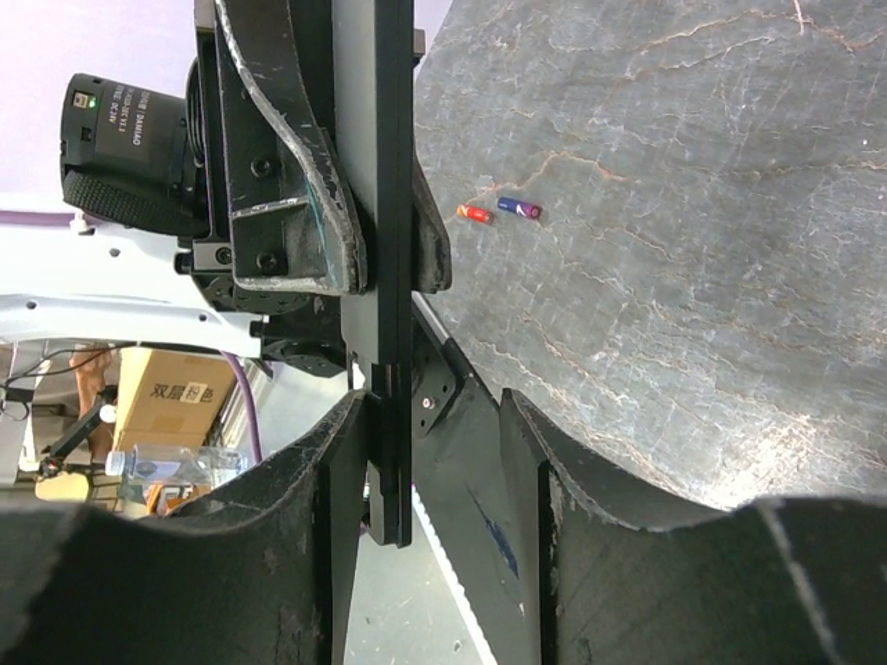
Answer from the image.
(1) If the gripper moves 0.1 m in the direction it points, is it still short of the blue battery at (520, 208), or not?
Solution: yes
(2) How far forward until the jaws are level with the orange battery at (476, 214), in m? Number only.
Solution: 0.30
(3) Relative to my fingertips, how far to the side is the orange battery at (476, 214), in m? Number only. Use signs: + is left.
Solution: -0.04
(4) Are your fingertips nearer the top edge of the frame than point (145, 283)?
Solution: no
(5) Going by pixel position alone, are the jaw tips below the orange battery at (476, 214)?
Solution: yes
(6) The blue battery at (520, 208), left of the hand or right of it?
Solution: right
